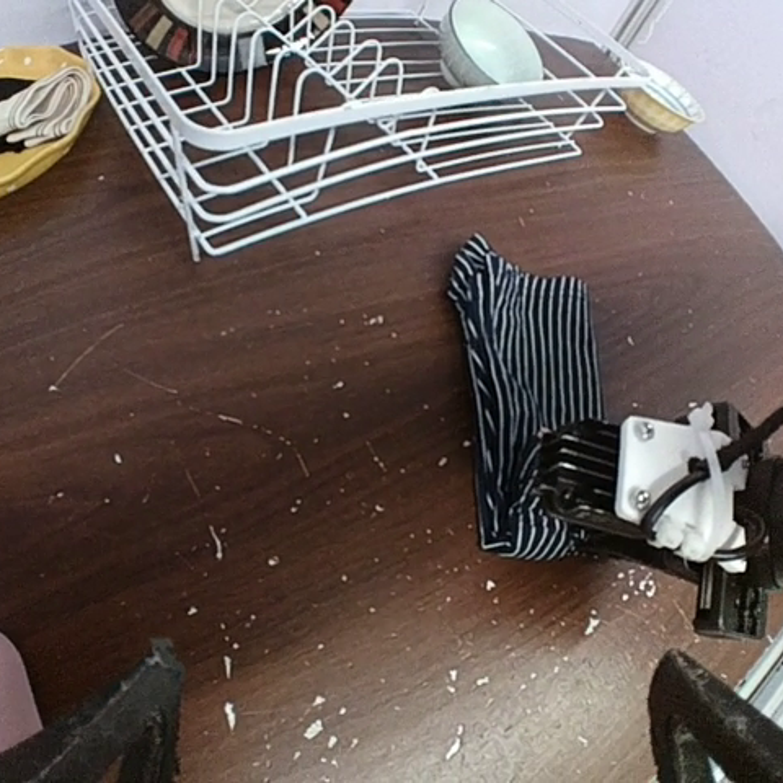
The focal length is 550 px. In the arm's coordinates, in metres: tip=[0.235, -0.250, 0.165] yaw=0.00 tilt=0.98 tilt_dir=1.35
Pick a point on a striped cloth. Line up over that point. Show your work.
Striped cloth: pixel (524, 322)
Going straight down, the gripper lands at: (311, 685)
Error right in the picture ≈ 0.115 m
Error up in the picture ≈ 0.214 m
Picture right, in the arm's axes = (cos(yaw), sin(yaw)) = (cos(0.00), sin(0.00)) = (1.000, 0.000)
Picture up, in the arm's axes = (-sin(yaw), cos(yaw)) = (0.000, 1.000)
Move = error right × picture right + error up × picture up = 0.115 × (1.000, 0.000) + 0.214 × (0.000, 1.000) = (0.115, 0.214) m
Target = tip + move = (0.235, -0.250) + (0.115, 0.214) = (0.350, -0.036) m
Distance to move = √(0.115² + 0.214²) = 0.243 m
Already lined up (within 0.02 m)? 0.243 ≥ 0.02, so no
